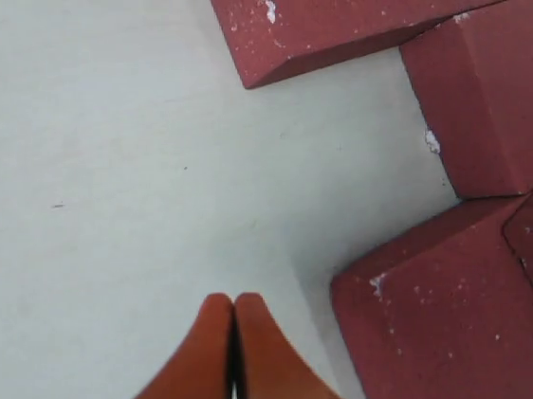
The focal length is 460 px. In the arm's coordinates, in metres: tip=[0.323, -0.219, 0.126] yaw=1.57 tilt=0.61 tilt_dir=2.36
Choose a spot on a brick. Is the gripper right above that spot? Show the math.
Brick: pixel (434, 308)
Going straight down, the gripper lands at: (116, 283)
Gap right in the image ≈ 0.160 m
Gap up in the image ≈ -0.015 m
Image right, in the arm's axes = (cos(yaw), sin(yaw)) = (cos(1.57), sin(1.57)) = (0.001, 1.000)
Image up, in the arm's axes = (-sin(yaw), cos(yaw)) = (-1.000, 0.001)
Move = gap right · image right + gap up · image up = 0.160 · (0.001, 1.000) + (-0.015) · (-1.000, 0.001) = (0.015, 0.160) m
Target = tip + move = (0.323, -0.219) + (0.015, 0.160) = (0.338, -0.059) m
Distance to move = √(0.015² + 0.160²) = 0.161 m
Lined up (within 0.02 m)? 0.161 ≥ 0.02, so no
